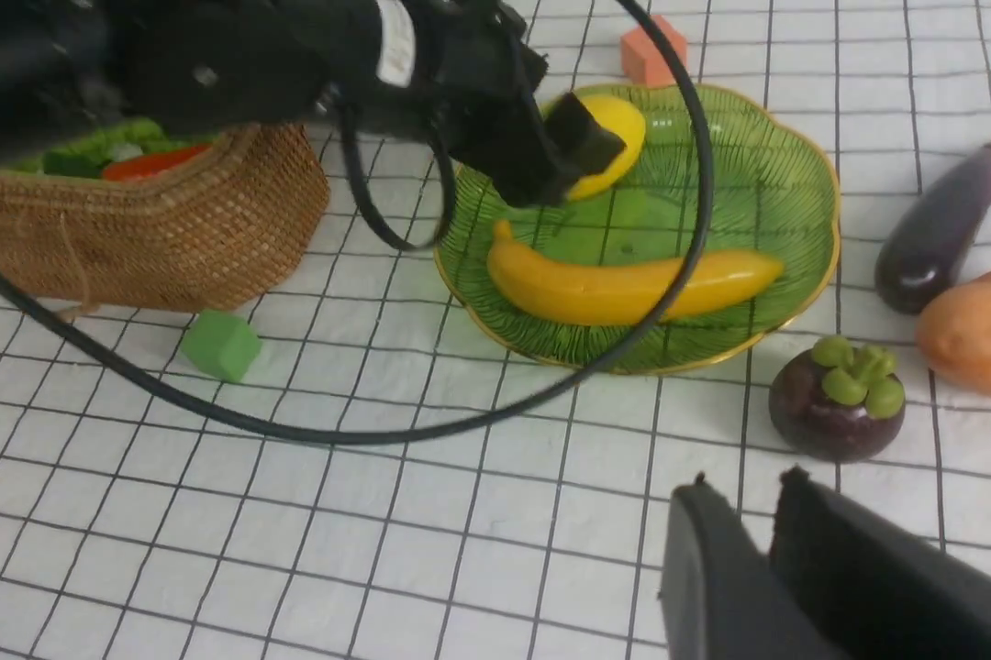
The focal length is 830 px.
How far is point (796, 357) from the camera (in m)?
0.452
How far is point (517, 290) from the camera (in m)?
0.534
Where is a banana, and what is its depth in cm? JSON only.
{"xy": [569, 294], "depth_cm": 51.5}
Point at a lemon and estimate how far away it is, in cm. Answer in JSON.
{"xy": [609, 104], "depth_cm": 54.3}
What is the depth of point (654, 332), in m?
0.526
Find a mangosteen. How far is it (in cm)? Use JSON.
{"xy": [838, 390], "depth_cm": 41.7}
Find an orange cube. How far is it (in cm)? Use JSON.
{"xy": [646, 70], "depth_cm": 62.9}
